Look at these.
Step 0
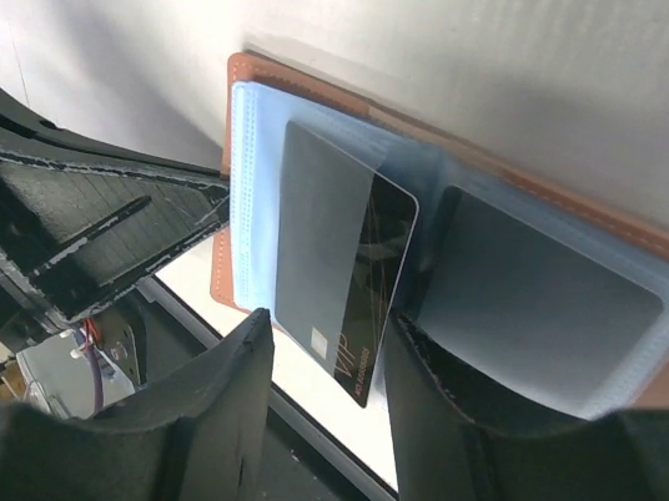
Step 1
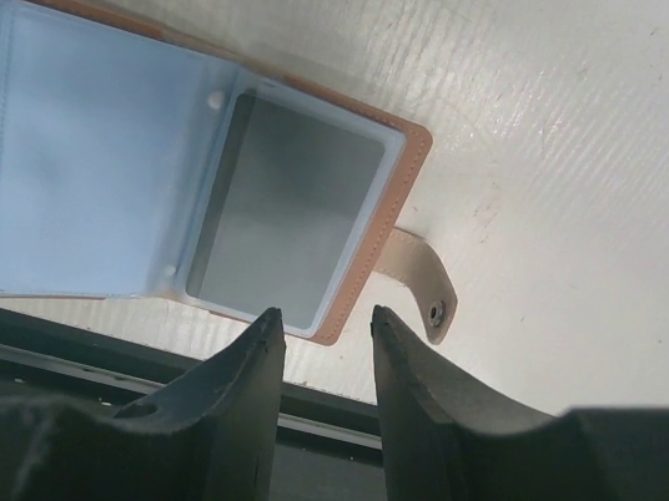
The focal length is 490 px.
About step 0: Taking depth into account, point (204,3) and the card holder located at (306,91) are 5cm apart.
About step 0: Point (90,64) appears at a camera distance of 24cm.
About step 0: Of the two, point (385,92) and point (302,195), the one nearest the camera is point (385,92).
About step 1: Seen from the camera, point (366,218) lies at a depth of 19cm.
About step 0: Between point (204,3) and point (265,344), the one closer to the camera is point (265,344).
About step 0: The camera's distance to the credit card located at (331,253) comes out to 16cm.
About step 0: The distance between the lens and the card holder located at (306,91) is 15cm.
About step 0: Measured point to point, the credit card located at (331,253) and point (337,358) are 4cm apart.
